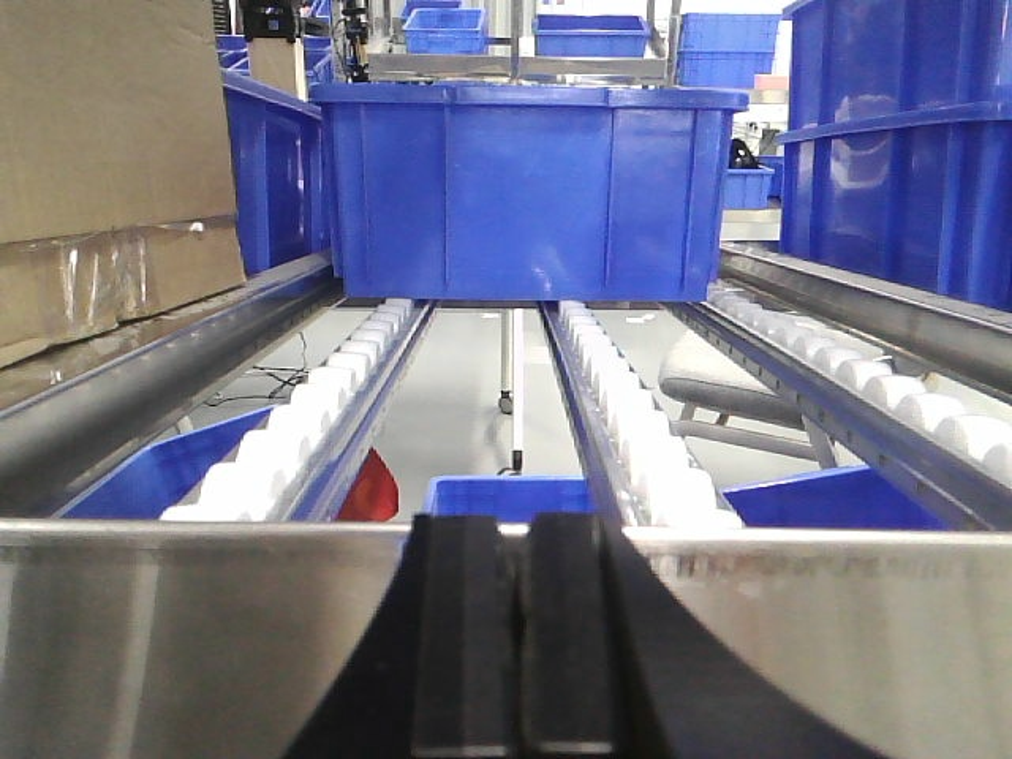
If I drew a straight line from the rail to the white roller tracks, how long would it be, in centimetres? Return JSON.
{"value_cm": 25.1}
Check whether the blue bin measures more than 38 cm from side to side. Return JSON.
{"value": false}
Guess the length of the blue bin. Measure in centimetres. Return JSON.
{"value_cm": 33.5}
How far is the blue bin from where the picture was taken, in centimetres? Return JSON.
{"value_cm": 65.2}
